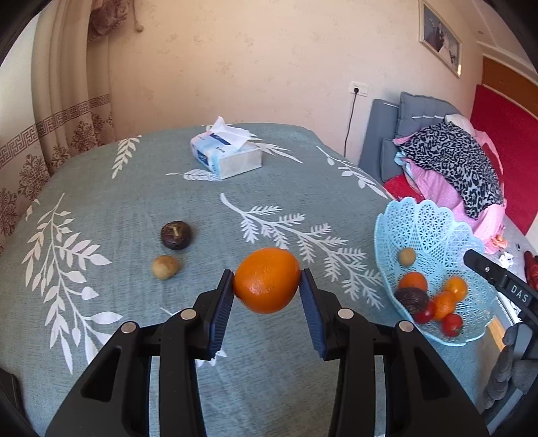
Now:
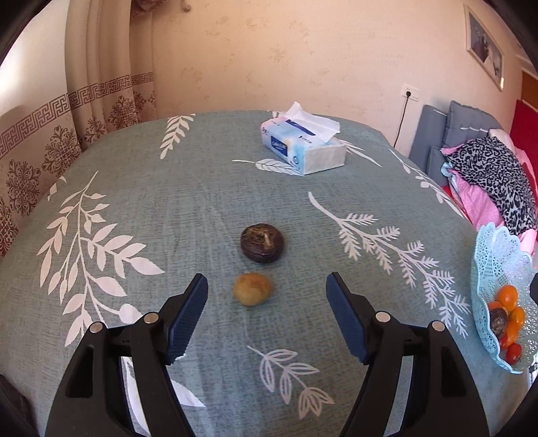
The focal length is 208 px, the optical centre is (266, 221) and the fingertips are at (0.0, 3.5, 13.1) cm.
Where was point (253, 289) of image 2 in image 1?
[161, 265]
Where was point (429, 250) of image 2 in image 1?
[338, 230]
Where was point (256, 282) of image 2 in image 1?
[163, 260]
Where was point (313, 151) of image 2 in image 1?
[226, 158]
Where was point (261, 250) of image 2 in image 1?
[172, 239]
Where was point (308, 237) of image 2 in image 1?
[214, 228]
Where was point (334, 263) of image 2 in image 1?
[233, 246]
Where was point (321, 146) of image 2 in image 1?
[233, 153]
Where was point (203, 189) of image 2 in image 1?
[140, 200]
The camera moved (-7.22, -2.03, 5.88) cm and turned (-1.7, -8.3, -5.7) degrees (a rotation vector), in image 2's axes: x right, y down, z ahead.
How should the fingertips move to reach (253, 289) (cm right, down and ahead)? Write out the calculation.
Match in image 1: (161, 265)
Lens distortion: too large to triangulate
Depth ≈ 14.5 cm
Right of the camera ≈ -0.9 cm
Down from the camera ≈ 4.9 cm
From the fingertips = (right, down, depth) - fingertips = (-0.9, 4.9, 14.5) - (0.0, 3.5, 13.1) = (-0.9, 1.4, 1.4) cm
Is that point where the fingertips would close? maybe
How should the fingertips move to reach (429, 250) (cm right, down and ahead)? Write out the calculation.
Match in image 1: (338, 230)
Lens distortion: too large to triangulate
Depth ≈ 20.5 cm
Right of the camera ≈ 21.1 cm
Down from the camera ≈ 3.7 cm
From the fingertips = (right, down, depth) - fingertips = (21.1, 3.7, 20.5) - (0.0, 3.5, 13.1) = (21.1, 0.2, 7.4) cm
Is that point where the fingertips would close? no
